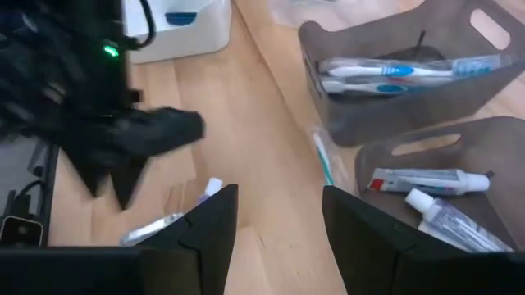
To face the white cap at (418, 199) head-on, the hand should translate 13.3cm to the right and 7.1cm down.
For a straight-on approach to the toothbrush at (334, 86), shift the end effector 8.1cm to the right and 1.3cm up.
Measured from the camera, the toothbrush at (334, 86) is 33.1cm away.
